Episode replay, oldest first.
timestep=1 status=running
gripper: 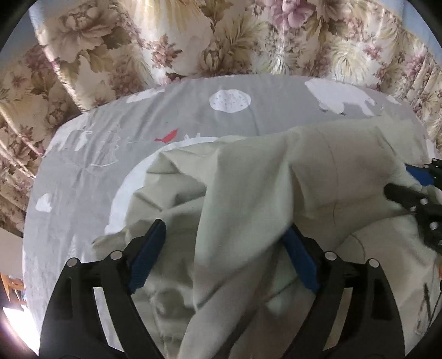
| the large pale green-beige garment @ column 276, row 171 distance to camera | 9.3 cm |
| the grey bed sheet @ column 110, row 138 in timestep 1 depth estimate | 21.2 cm |
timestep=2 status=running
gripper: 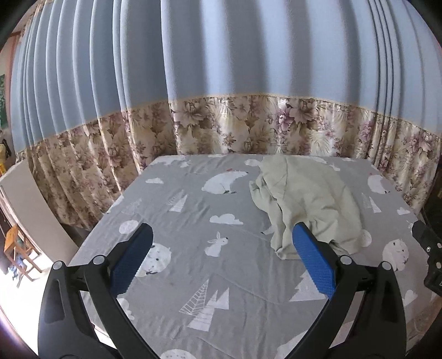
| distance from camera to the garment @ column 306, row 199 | 31.4 cm |
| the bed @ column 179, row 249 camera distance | 33.5 cm |
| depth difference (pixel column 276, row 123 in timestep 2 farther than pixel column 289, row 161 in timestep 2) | 32.7 cm |
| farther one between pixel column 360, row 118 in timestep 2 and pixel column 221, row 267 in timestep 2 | Pixel column 360, row 118 in timestep 2 |
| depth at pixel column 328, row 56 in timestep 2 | 46.1 cm |
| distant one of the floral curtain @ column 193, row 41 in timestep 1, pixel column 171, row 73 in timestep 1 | Pixel column 171, row 73 in timestep 1 |
